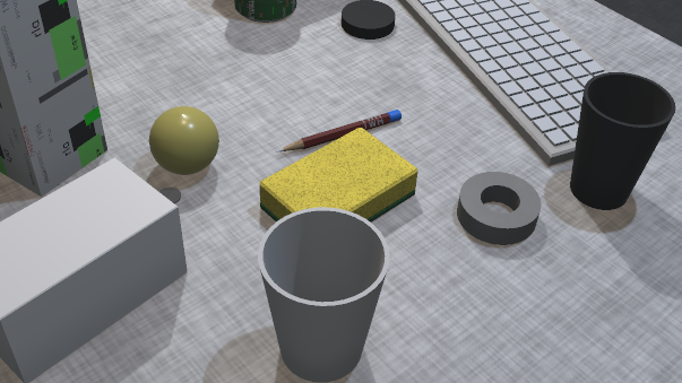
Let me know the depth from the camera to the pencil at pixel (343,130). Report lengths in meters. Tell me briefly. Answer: Approximately 0.740 m.
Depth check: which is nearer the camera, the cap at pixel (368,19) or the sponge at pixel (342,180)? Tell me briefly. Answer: Going with the sponge.
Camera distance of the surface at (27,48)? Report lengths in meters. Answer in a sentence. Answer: It's 0.602 m away.
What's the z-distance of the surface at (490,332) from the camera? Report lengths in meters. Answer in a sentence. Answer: I'd estimate 0.597 m.
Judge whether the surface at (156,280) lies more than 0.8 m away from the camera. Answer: nope
